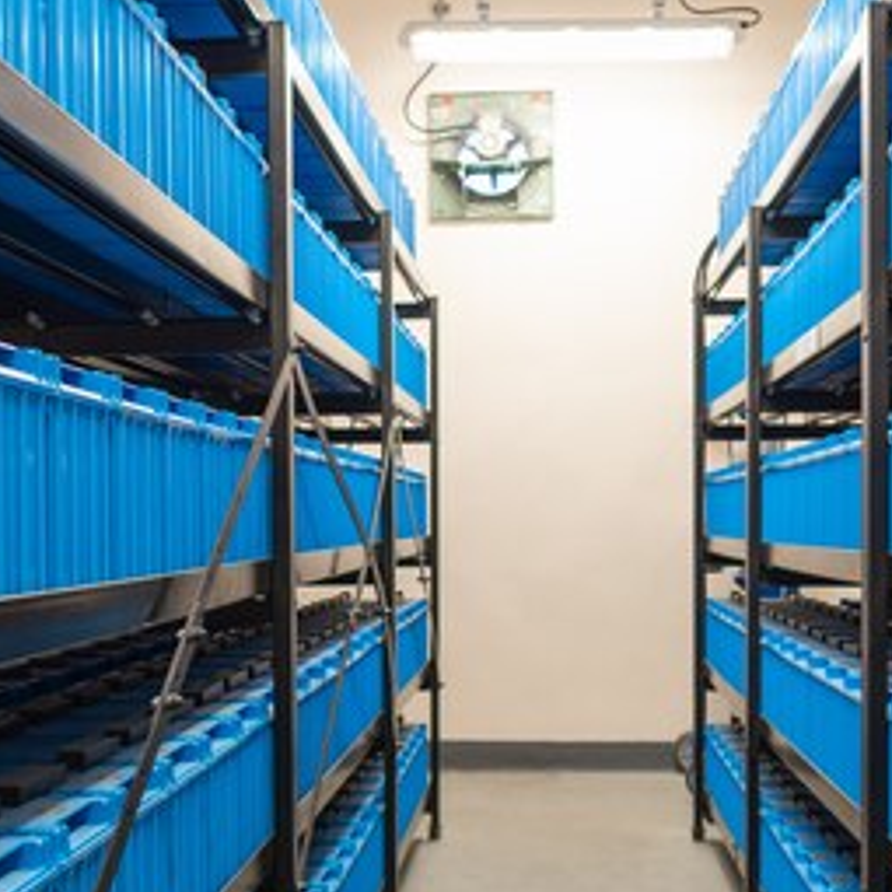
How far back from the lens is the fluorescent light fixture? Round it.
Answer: Maybe 14 ft.
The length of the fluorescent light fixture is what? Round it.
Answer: Roughly 4 ft at its longest.
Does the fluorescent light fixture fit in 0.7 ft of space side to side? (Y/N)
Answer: Y
